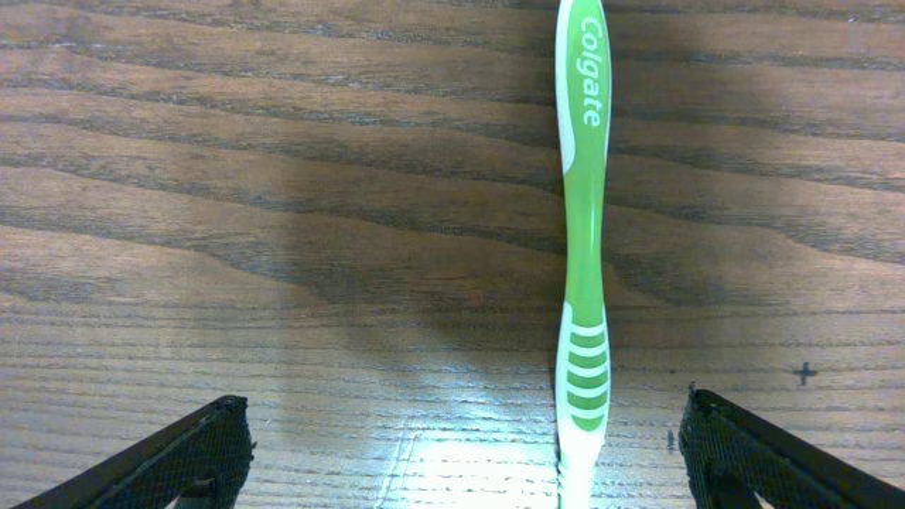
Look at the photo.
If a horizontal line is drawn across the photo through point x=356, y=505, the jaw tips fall above it.
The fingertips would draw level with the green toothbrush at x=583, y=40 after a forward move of 4.8 cm.
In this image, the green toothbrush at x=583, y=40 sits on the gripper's right.
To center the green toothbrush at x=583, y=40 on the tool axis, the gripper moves 3.1 cm to the right and 7.0 cm up.
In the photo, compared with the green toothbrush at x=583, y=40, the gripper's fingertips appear lower.
